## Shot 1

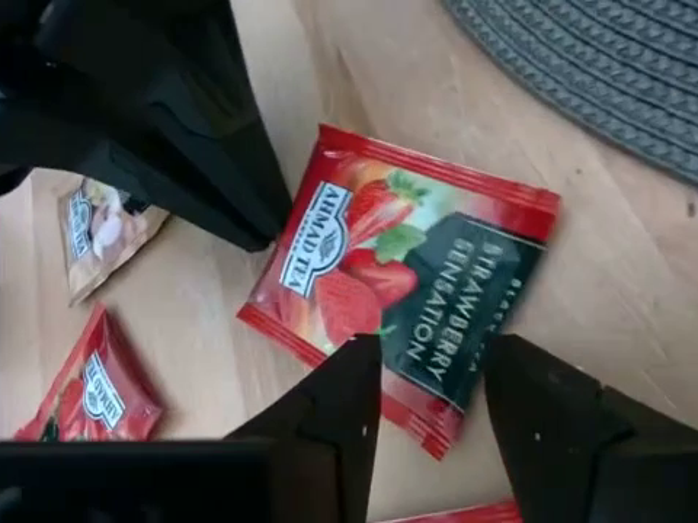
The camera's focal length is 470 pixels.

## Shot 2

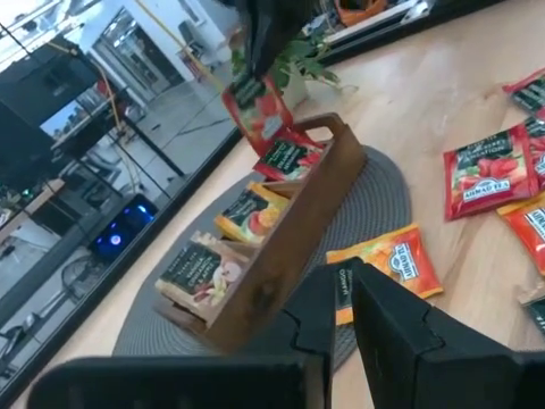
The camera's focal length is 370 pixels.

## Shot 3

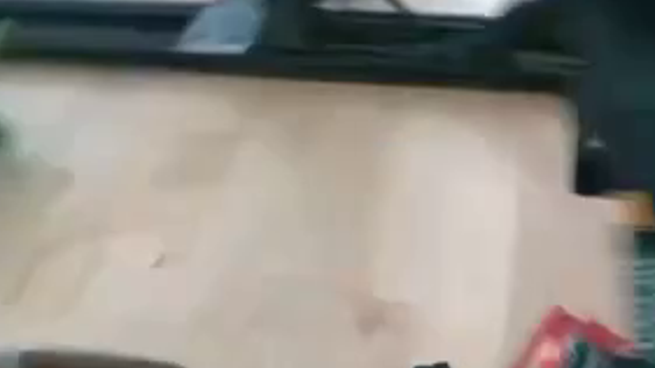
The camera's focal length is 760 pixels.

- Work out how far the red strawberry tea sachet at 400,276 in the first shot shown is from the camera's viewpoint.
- The distance from the camera to the red strawberry tea sachet at 400,276 in the first shot shown is 12.2 cm.
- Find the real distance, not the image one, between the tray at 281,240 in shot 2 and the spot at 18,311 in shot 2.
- The distance of the tray at 281,240 in shot 2 from the spot at 18,311 in shot 2 is about 263.4 cm.
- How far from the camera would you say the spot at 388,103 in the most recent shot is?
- The range from the camera to the spot at 388,103 in the most recent shot is 54.0 cm.
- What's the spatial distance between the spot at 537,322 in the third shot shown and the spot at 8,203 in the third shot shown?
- distance from the spot at 537,322 in the third shot shown to the spot at 8,203 in the third shot shown is roughly 33.1 cm
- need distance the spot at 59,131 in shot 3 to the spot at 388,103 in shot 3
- Between the spot at 59,131 in shot 3 and the spot at 388,103 in shot 3, the distance is 22.5 cm.
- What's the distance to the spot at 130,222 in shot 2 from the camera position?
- The spot at 130,222 in shot 2 lies at roughly 224.9 cm from the camera.
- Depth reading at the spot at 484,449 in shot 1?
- Along the camera's viewing axis, the spot at 484,449 in shot 1 is 10.3 cm out.
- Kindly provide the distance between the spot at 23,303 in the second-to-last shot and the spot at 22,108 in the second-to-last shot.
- The spot at 23,303 in the second-to-last shot and the spot at 22,108 in the second-to-last shot are 116.2 cm apart.
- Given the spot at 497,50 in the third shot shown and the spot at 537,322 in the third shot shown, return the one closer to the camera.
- Of the spot at 497,50 in the third shot shown and the spot at 537,322 in the third shot shown, nearest the camera position is the spot at 537,322 in the third shot shown.
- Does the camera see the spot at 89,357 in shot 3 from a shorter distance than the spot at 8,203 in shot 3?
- Yes.
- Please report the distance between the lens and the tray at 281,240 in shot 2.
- As far as I can tell, the tray at 281,240 in shot 2 is 31.1 cm from the camera.
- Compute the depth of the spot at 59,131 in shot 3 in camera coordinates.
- Looking through the camera, the spot at 59,131 in shot 3 is about 55.5 cm away.
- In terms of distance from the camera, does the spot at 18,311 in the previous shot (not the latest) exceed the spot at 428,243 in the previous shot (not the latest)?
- Yes.
